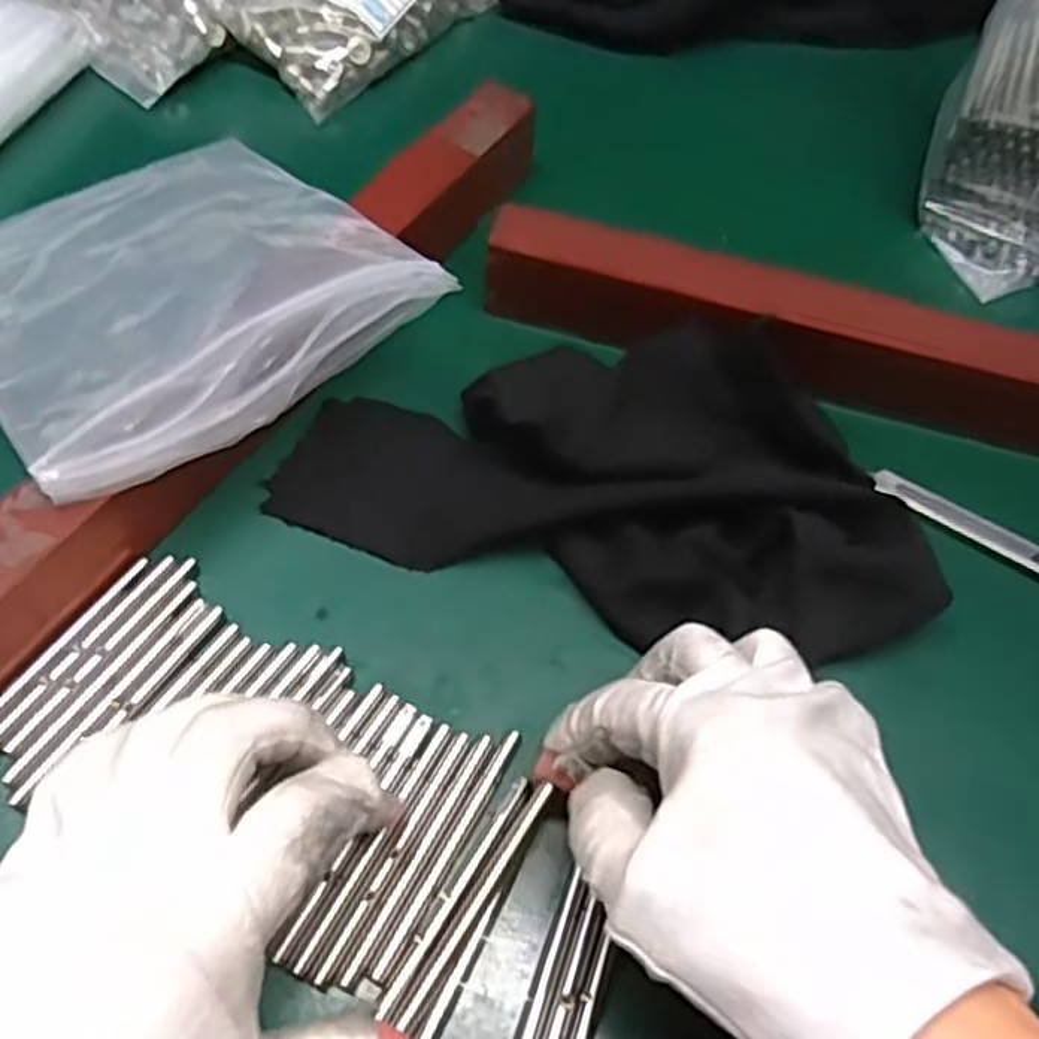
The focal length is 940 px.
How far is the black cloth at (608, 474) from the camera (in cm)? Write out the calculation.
Edges: (265, 487), (933, 552)
Real size ≈ 23.2 cm
Size in the image = √((933 - 265)² + (552 - 487)²) = 671 px
Depth = focal length × real size / size in the image = 940 × 23.2 / 671 = 32.5 cm
